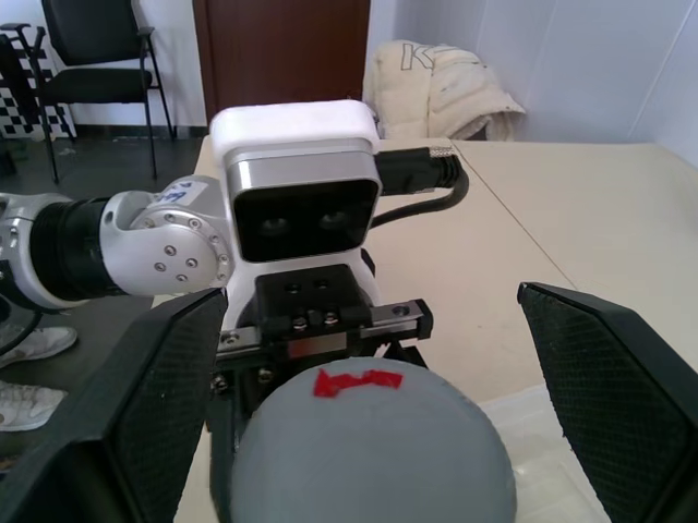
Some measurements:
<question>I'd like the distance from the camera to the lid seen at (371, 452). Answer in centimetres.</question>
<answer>7.2 cm</answer>
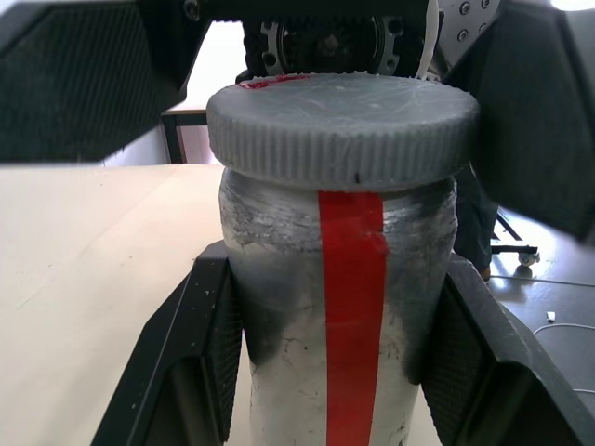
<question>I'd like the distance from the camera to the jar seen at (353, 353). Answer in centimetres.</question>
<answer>6.7 cm</answer>
